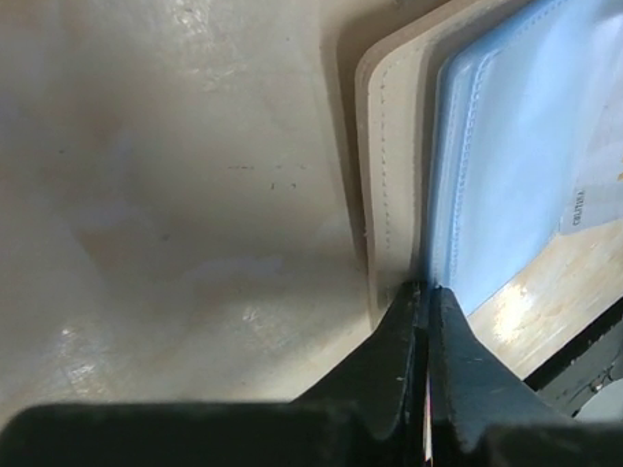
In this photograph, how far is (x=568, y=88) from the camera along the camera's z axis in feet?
0.403

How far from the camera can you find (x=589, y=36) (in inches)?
4.52

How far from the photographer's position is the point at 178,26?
0.076 metres

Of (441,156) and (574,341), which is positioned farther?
(574,341)

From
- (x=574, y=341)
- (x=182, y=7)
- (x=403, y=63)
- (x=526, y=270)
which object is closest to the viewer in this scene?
(x=182, y=7)

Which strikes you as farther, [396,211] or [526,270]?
[526,270]

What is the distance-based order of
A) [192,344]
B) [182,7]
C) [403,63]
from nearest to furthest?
[182,7]
[403,63]
[192,344]

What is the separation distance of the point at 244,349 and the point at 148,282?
0.111 ft

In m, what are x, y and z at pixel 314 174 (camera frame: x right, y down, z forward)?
(0.001, -0.010, 0.106)

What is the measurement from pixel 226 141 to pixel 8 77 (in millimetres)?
29

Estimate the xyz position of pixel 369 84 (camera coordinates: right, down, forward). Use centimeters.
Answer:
(0.9, -2.4, 9.4)

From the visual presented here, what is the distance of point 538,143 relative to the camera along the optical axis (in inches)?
5.07

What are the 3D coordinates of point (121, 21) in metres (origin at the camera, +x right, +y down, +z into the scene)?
(-0.021, -0.024, 0.072)

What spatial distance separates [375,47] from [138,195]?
1.66 inches

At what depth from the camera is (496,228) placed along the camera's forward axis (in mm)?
140

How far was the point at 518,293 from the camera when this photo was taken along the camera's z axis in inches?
8.24

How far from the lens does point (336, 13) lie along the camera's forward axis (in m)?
0.088

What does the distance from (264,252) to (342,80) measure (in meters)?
0.035

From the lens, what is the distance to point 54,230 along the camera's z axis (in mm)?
85

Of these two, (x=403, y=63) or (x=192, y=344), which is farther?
(x=192, y=344)

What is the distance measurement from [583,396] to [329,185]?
384 mm

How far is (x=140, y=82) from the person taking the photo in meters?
0.078

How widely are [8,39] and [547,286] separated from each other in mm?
206
